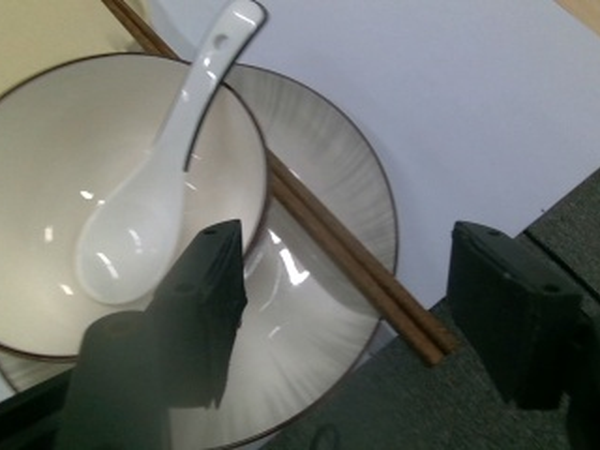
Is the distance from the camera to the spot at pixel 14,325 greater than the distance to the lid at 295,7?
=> The camera can't see the lid from here.
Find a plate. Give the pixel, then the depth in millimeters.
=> 336,188, 201 mm
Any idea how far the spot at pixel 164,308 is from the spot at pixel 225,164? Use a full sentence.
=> The segment joining the spot at pixel 164,308 and the spot at pixel 225,164 has a length of 115 mm.
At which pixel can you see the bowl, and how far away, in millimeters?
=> 17,188, 156 mm
